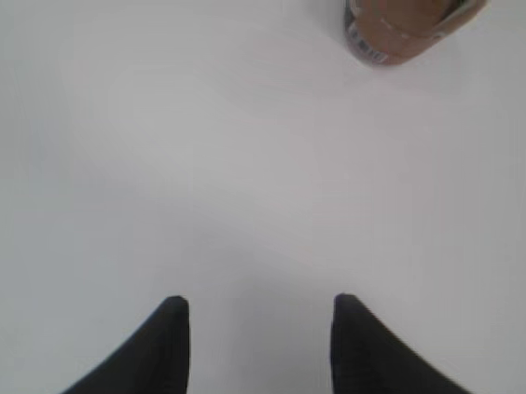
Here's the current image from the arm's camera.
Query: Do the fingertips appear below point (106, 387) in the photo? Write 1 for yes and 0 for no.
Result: 0
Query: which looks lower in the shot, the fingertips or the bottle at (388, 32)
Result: the fingertips
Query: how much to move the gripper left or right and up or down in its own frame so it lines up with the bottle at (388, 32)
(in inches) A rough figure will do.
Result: right 3; up 3
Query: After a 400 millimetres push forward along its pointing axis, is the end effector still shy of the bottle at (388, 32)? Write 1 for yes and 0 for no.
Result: 0
